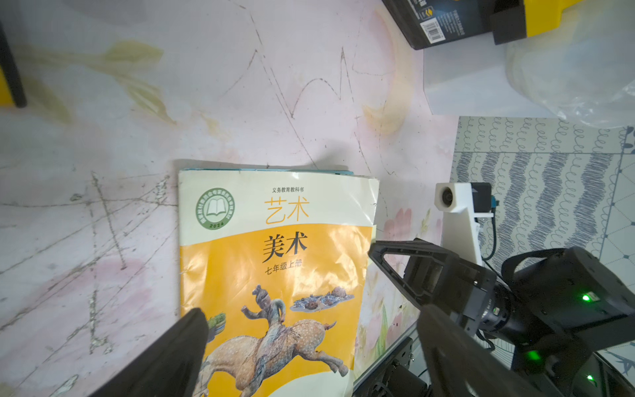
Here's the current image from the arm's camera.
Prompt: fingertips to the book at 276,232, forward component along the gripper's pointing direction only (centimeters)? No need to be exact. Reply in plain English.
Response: The along-axis distance from the fingertips to the book at 276,232 works out to 10 cm.

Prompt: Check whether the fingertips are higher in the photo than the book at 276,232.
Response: No.

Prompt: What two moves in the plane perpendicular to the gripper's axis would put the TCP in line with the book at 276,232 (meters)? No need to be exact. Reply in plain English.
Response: The sideways and vertical offset from the gripper's axis to the book at 276,232 is 0.03 m left and 0.03 m down.

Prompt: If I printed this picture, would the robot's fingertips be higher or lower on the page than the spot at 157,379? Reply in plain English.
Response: The robot's fingertips are higher in the picture.

